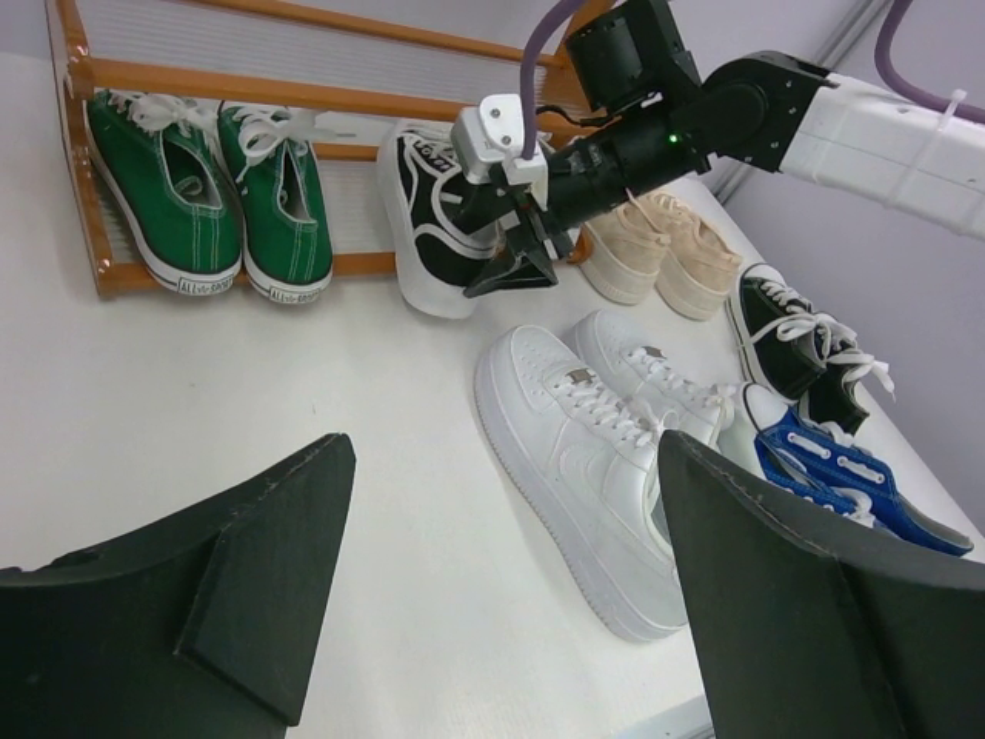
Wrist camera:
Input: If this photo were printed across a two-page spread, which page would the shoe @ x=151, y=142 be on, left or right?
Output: Left
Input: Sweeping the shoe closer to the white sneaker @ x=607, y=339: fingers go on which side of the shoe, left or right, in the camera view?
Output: Left
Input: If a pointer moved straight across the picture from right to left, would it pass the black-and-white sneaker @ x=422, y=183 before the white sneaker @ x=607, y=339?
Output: No
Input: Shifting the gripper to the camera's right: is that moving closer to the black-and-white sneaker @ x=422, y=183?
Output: No
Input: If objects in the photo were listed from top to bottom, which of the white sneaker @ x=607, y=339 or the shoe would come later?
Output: The white sneaker
